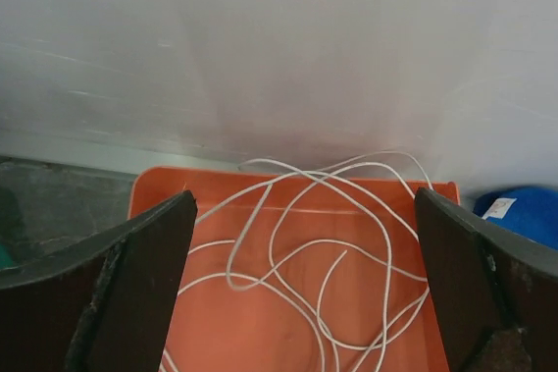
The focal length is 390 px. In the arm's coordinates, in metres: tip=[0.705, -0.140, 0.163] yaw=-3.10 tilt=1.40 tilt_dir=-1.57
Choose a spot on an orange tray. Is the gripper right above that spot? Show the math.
Orange tray: pixel (231, 338)
Spot straight below the gripper: (267, 272)
Offset right in the image ≈ -0.021 m
Offset up in the image ≈ -0.039 m
Image right, in the arm's axes = (cos(yaw), sin(yaw)) = (cos(-3.10), sin(-3.10)) = (-0.999, -0.042)
Image up, in the arm's axes = (-sin(yaw), cos(yaw)) = (0.042, -0.999)
Move = offset right · image right + offset up · image up = -0.021 · (-0.999, -0.042) + (-0.039) · (0.042, -0.999) = (0.019, 0.040) m
Target = tip + move = (0.705, -0.140) + (0.019, 0.040) = (0.724, -0.100) m
Length of the move = √(0.019² + 0.040²) = 0.044 m
Lined up (within 0.02 m)? 0.044 ≥ 0.02, so no
